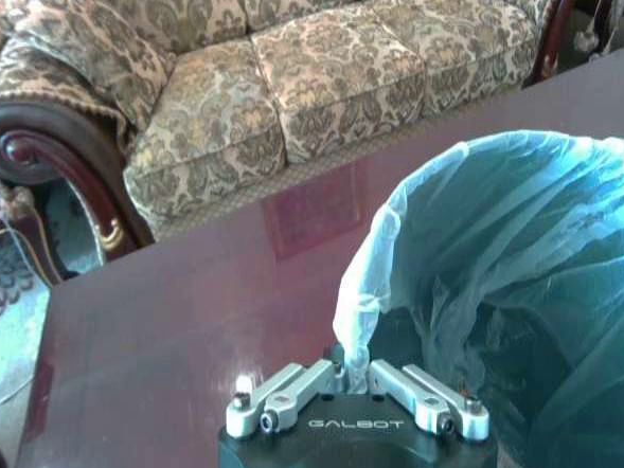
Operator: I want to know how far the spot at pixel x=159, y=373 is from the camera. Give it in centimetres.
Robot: Somewhere near 63 centimetres.
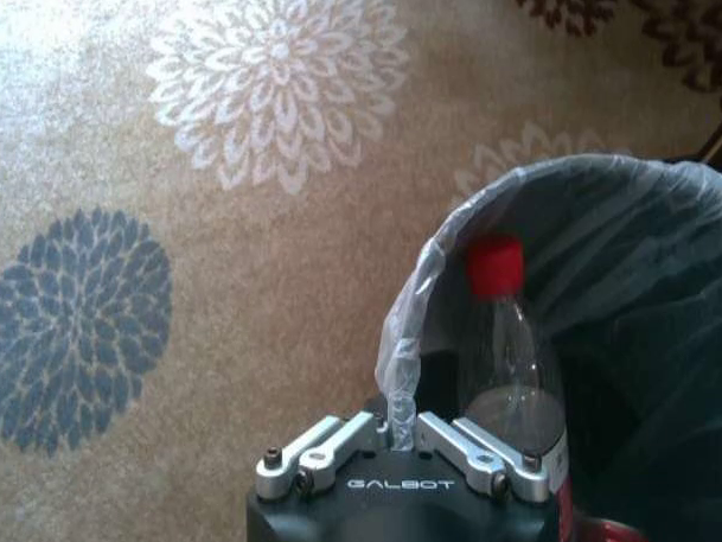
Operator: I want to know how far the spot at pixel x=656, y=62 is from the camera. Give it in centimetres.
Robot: Somewhere near 69 centimetres.
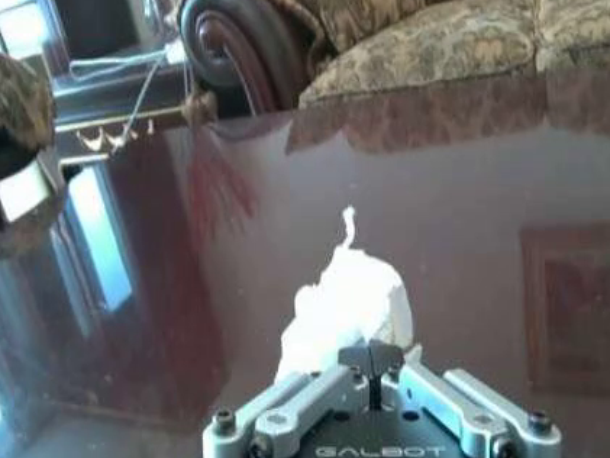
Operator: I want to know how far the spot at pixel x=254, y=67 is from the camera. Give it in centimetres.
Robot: Somewhere near 116 centimetres.
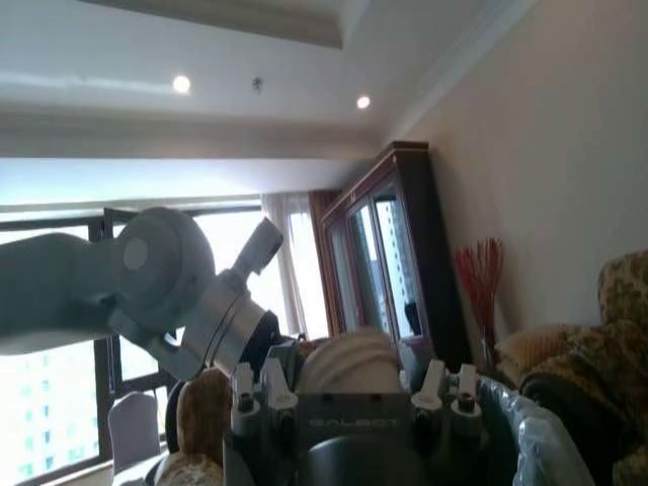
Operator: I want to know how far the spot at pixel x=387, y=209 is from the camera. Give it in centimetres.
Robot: Somewhere near 310 centimetres.
